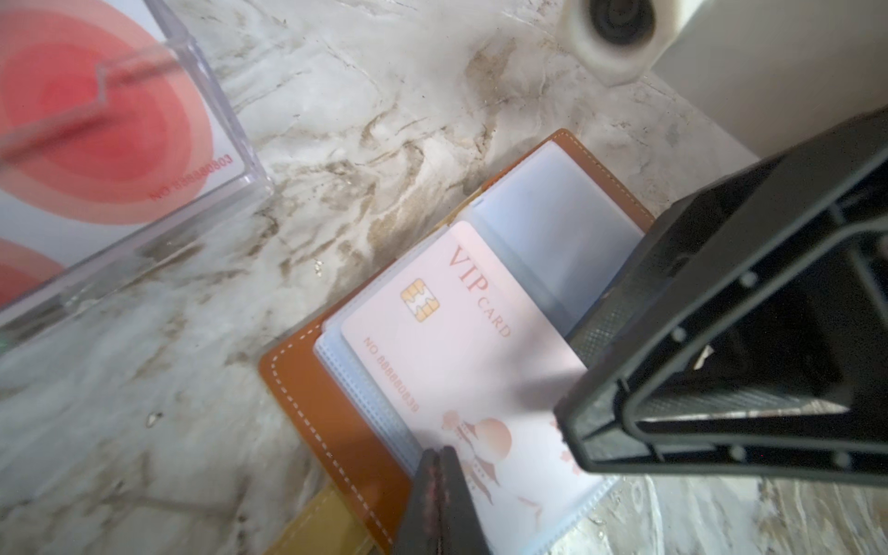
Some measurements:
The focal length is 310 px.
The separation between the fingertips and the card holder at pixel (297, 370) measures 2.1 inches.
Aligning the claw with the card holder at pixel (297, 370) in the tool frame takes 1.8 inches to the left and 0.8 inches up.
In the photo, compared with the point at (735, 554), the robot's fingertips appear higher.
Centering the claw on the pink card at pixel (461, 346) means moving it 0.3 inches to the right and 1.2 inches up.
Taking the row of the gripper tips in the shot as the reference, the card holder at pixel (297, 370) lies above it.
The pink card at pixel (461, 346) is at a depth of 3.8 inches.
